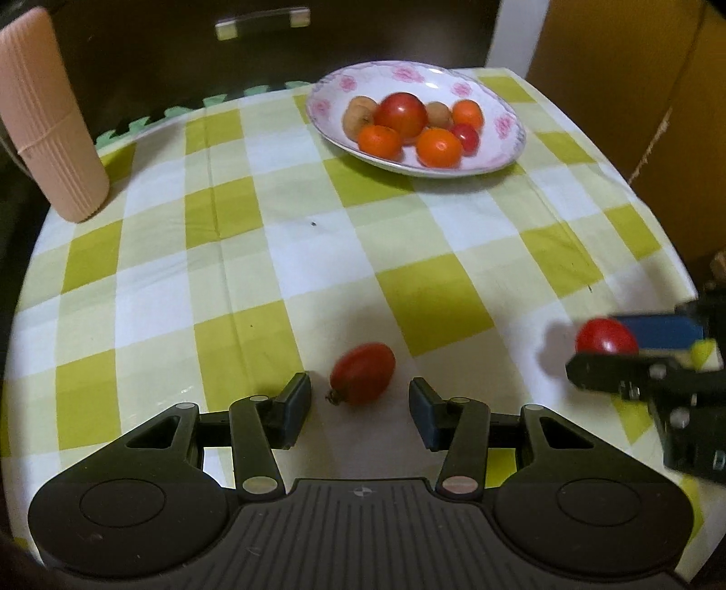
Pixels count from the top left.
How far off is point (576, 215) from whoever took this picture, in metres? Round it. 0.24
Need depth of point (544, 483) from the camera. Report lengths in metres. Round it. 0.06
Distance of point (95, 420) from camera < 0.08 metres? (Y/N) N
Checking: how far is point (490, 325) from my camera right now, in metres? Round it. 0.19
Which is closer: point (581, 339), point (313, 444)? point (581, 339)
What is the depth value of point (121, 395), in metres? Round it. 0.15
